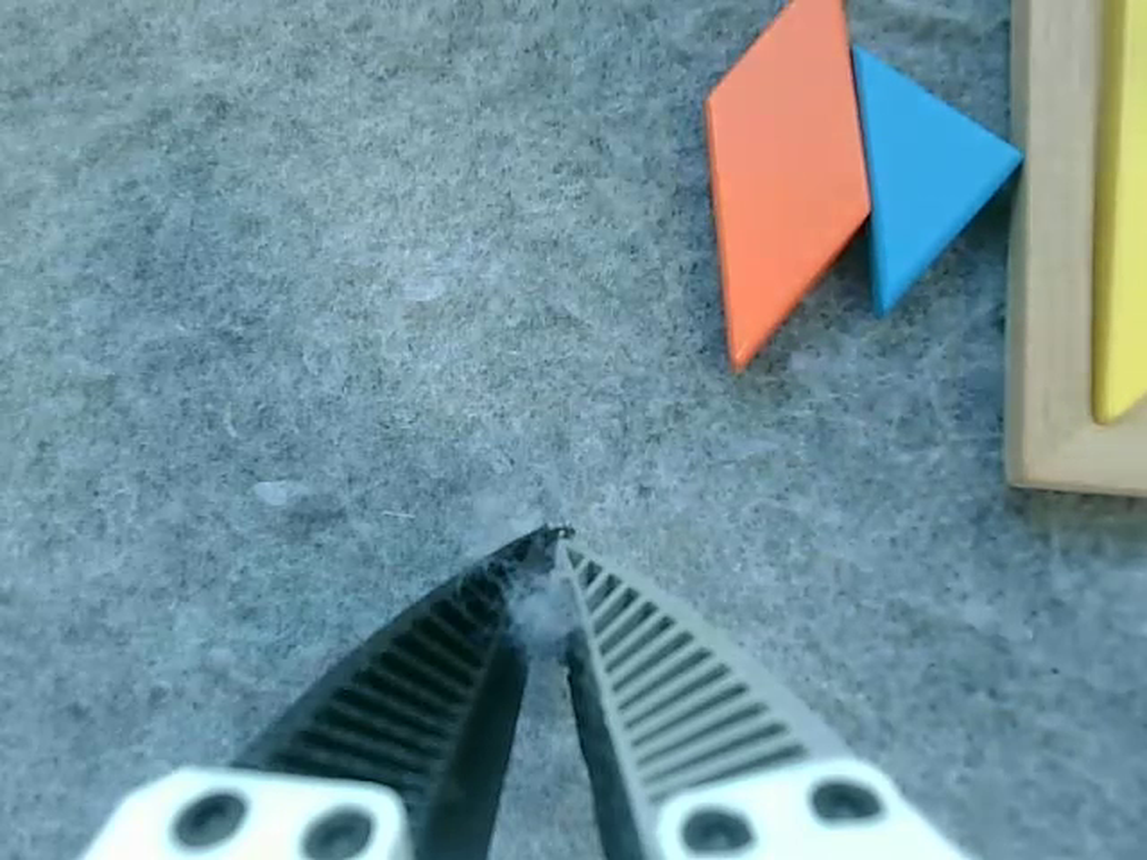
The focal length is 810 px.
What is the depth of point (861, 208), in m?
0.132
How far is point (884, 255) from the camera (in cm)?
13.0
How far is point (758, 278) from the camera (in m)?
0.133
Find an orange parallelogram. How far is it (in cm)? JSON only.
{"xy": [784, 171], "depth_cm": 13.5}
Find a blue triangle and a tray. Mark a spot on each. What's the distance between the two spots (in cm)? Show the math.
Blue triangle: at (923, 162), depth ~ 13.2 cm
Tray: at (1049, 269), depth ~ 12.6 cm
Difference in the image plane ~ 2.5 cm
Depth difference = 13.2 - 12.6 = 0.6 cm
Straight-line distance = sqrt(difference in the image plane**2 + depth difference**2) = sqrt(2.5**2 + 0.6**2) = 2.6 cm
